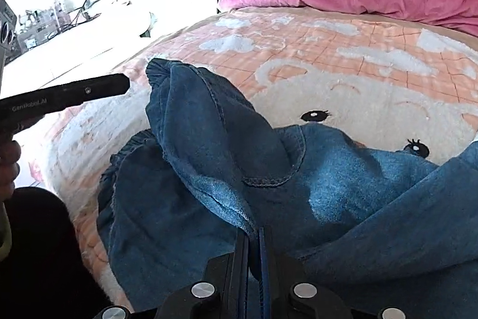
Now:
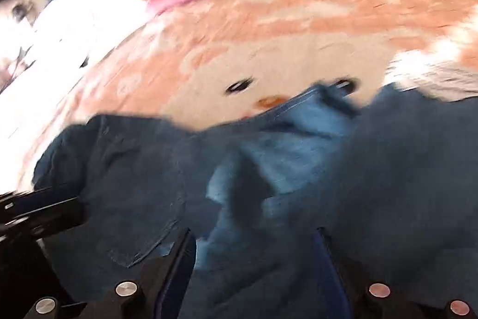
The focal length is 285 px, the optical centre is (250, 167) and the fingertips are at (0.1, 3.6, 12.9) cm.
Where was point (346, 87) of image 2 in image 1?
[417, 152]
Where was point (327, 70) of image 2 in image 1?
[401, 129]
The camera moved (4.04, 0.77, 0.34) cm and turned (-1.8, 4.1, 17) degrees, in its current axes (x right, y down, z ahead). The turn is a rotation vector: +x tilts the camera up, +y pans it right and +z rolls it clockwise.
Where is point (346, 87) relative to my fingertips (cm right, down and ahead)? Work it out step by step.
Same point in image 1: (417, 152)
Lens distortion: too large to triangulate
Depth by eye ≈ 24.1 cm
Right of the camera ≈ 8.7 cm
Down from the camera ≈ -7.2 cm
From the fingertips = (right, down, depth) - fingertips = (8.7, -7.2, 24.1) - (0.1, 3.6, 12.9) = (8.6, -10.8, 11.2) cm
Between the fingers? no
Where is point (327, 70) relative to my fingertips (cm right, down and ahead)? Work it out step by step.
Same point in image 1: (401, 129)
Lens distortion: too large to triangulate
Depth by eye ≈ 27.0 cm
Right of the camera ≈ 7.8 cm
Down from the camera ≈ -9.8 cm
From the fingertips = (right, down, depth) - fingertips = (7.8, -9.8, 27.0) - (0.1, 3.6, 12.9) = (7.7, -13.4, 14.1) cm
Between the fingers? no
